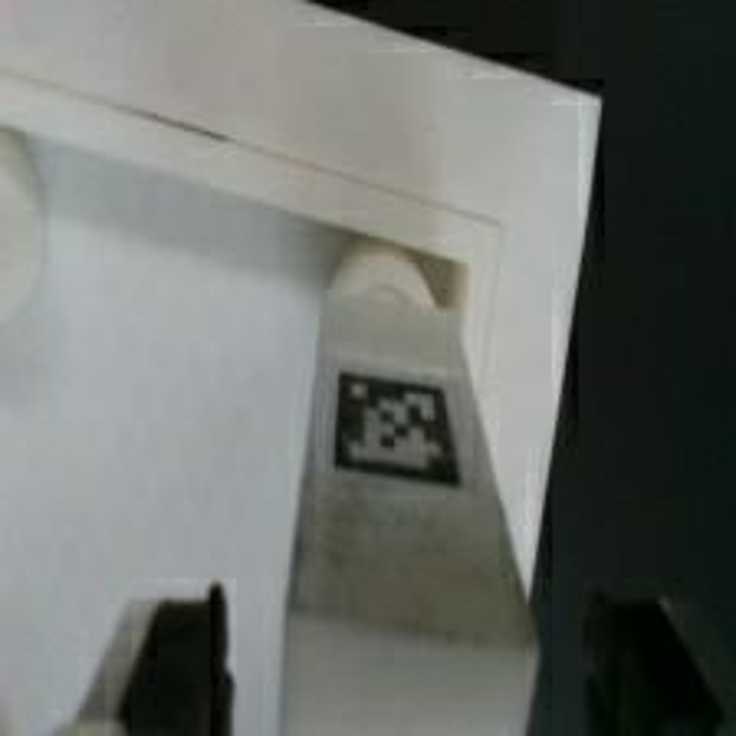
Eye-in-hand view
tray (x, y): (x=198, y=313)
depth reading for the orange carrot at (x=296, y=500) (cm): not in the image
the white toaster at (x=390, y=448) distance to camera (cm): not in this picture
